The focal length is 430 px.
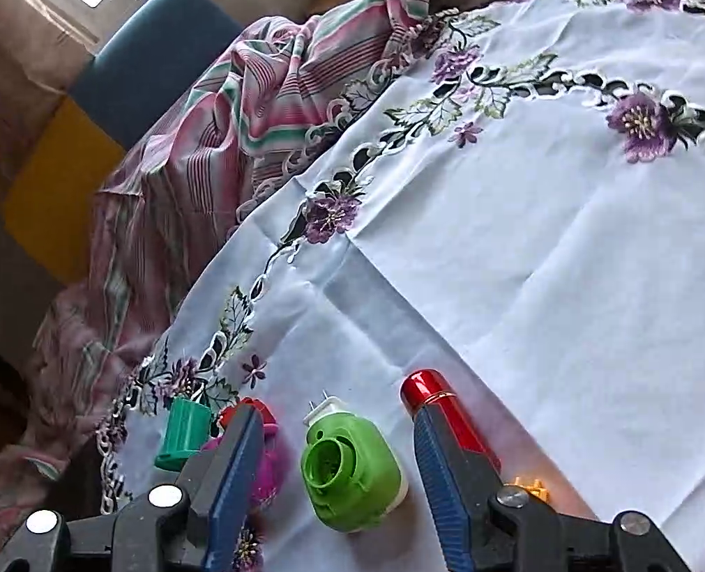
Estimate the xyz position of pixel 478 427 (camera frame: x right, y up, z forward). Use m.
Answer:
(0.064, -0.072, 0.203)

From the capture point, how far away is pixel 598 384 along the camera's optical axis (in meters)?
0.174

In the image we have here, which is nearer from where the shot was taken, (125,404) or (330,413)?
(330,413)

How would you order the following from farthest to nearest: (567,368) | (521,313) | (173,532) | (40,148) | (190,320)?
1. (40,148)
2. (190,320)
3. (521,313)
4. (567,368)
5. (173,532)

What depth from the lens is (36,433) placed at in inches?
31.48

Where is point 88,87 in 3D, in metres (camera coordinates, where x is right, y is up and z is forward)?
(-0.597, 0.462, 0.769)

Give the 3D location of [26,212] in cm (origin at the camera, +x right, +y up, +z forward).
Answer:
(-80.5, 19.0, 82.6)

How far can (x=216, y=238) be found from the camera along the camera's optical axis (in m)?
0.561

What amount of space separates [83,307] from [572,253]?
0.904m

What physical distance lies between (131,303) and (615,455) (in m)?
0.742

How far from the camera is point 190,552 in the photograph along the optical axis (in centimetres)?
6.2

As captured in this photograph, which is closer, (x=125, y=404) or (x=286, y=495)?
(x=286, y=495)

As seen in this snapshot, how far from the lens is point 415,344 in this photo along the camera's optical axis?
26.0 centimetres

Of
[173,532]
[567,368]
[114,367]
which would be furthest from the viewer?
[114,367]

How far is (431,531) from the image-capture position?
187 mm

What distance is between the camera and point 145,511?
2.63 inches

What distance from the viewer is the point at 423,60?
0.444 m

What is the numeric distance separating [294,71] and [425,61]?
0.163 m

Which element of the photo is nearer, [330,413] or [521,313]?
[521,313]

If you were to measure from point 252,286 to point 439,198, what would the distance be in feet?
0.684

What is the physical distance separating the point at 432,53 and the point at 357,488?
0.449 m

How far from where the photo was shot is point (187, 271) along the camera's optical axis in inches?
24.16

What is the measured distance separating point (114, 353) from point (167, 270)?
190 millimetres
